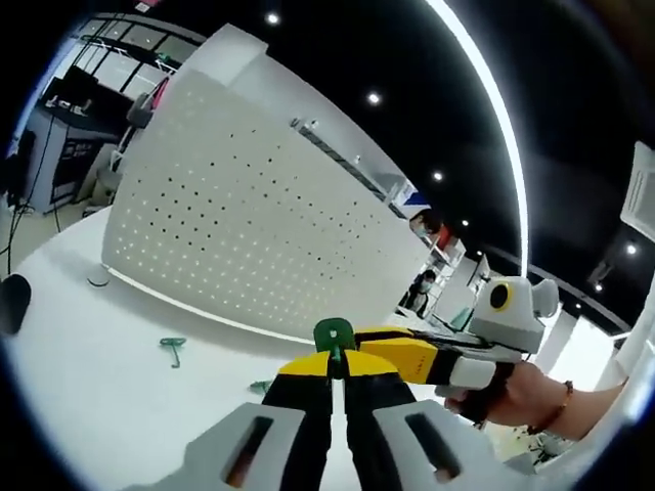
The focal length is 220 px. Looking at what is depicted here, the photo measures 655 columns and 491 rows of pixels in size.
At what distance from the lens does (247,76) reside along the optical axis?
1.871 m

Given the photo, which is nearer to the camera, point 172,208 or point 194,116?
point 194,116

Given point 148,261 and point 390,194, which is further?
point 390,194

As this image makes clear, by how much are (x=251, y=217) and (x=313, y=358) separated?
28.7cm

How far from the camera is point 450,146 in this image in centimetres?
248.7

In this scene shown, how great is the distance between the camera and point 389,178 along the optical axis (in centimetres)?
308.7

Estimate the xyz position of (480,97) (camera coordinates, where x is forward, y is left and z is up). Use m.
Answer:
(1.476, -1.598, 1.657)

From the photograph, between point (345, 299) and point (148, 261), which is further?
point (345, 299)

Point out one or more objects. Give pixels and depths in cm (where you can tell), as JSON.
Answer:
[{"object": "hook assembly", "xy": [333, 336], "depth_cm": 12.6}, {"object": "white table", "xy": [92, 378]}, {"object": "mounting plate", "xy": [246, 235], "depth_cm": 34.0}]

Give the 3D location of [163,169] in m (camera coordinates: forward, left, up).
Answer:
(0.235, 0.256, 0.123)

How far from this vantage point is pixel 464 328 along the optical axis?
1.794 meters

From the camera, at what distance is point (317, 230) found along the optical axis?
399mm

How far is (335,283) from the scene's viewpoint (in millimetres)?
466

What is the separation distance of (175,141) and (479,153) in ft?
10.614

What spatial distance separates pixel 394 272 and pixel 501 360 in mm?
443

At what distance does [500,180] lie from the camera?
236.9cm

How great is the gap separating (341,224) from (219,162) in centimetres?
25.1

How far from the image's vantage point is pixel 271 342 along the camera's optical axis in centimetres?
41.7
